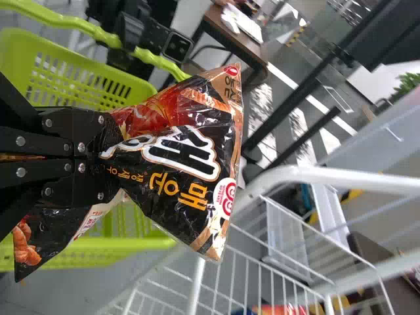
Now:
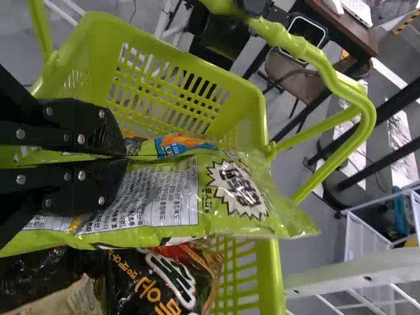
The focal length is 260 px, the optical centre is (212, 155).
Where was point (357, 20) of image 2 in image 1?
[250, 38]
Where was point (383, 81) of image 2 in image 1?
[282, 85]
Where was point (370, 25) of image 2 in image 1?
[261, 41]
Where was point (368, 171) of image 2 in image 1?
[278, 161]
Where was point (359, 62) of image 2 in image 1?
[257, 70]
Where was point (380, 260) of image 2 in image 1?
[256, 185]
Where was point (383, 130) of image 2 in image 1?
[286, 126]
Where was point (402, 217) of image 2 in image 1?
[307, 196]
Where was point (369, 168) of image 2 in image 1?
[278, 158]
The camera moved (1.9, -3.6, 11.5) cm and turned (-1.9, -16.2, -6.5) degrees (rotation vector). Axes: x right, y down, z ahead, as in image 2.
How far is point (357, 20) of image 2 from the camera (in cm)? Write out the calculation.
Same point in image 1: (250, 38)
Lens distortion: small
With the camera's turn undone = (250, 38) rotated by (1.9, 16.2, 6.5) degrees = (348, 26)
Shift in x = 348 − 357 = -9 px, too small to triangulate
Estimated depth ≈ 101.3 cm
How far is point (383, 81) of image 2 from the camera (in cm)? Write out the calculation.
Same point in image 1: (282, 85)
Lens distortion: small
With the camera's turn undone = (282, 85) rotated by (1.9, 16.2, 6.5) degrees = (381, 80)
Shift in x = 381 − 383 = -2 px, too small to triangulate
Estimated depth ≈ 394.0 cm
